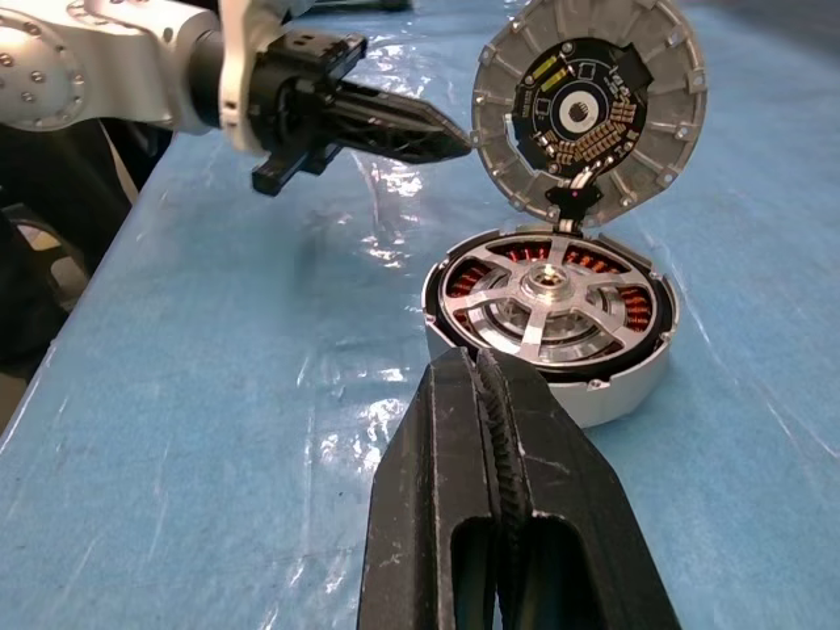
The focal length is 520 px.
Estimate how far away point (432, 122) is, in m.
0.22
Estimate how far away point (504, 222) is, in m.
0.29
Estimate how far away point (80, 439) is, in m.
0.20
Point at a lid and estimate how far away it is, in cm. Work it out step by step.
Location: (591, 88)
Edges: (473, 113), (704, 113)
Apparent span = 704 - 473 = 231 px
True span ≈ 8.8 cm
Distance from the camera = focal length * true span / apparent span = 520 * 8.8 / 231 = 19.8 cm
